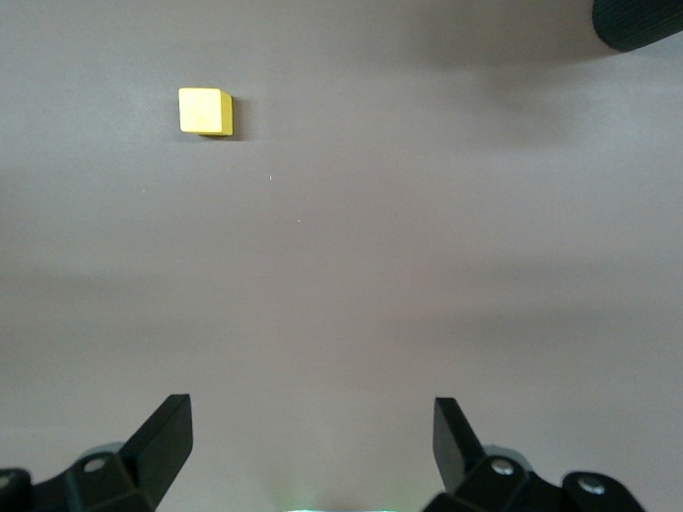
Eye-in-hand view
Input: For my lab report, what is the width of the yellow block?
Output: around 2.4 in
